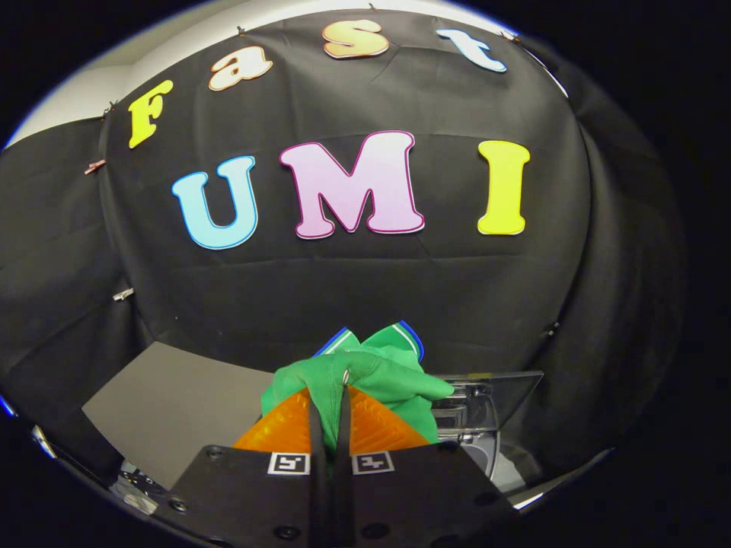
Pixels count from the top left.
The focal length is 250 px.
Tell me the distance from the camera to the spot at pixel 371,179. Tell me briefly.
596 mm, roughly.

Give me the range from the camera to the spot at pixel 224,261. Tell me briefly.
716 mm.

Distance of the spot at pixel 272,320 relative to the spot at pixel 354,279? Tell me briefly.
Looks like 353 mm.

